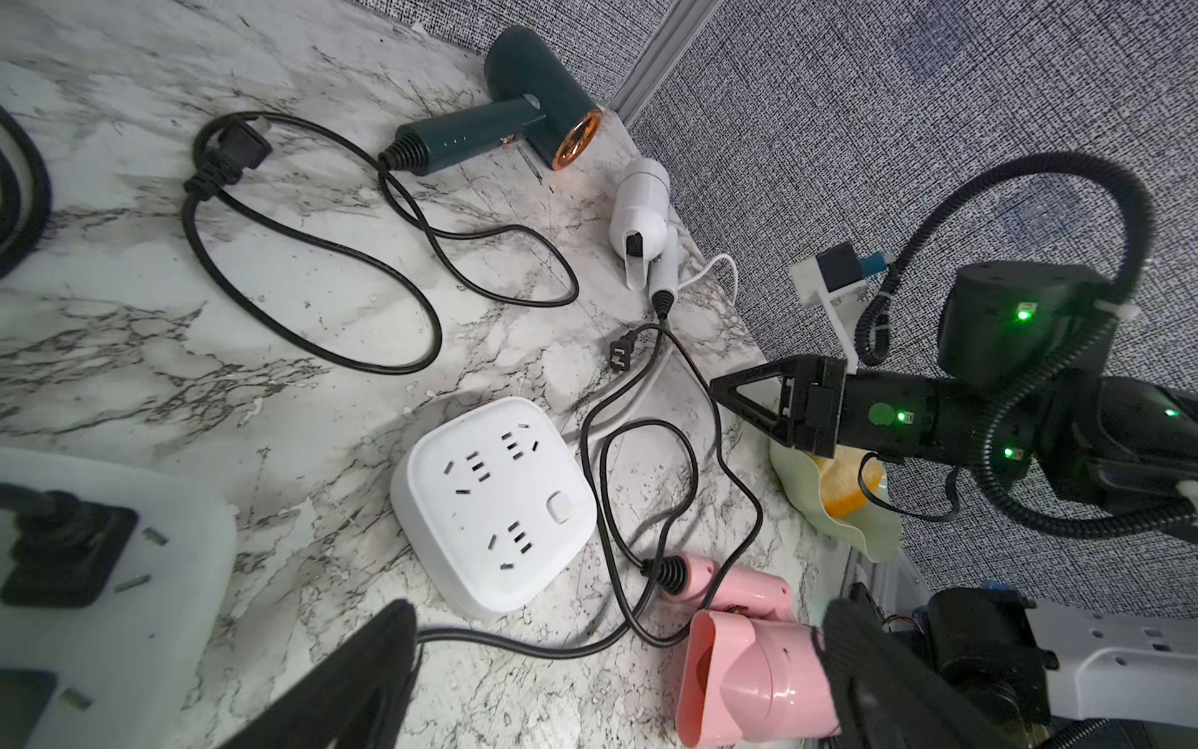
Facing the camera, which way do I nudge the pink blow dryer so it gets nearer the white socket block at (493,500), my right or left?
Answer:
right
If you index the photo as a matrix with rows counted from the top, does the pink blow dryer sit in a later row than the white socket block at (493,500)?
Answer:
yes
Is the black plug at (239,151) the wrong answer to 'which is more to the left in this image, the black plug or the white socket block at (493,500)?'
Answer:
no
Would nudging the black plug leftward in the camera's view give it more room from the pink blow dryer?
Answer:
yes
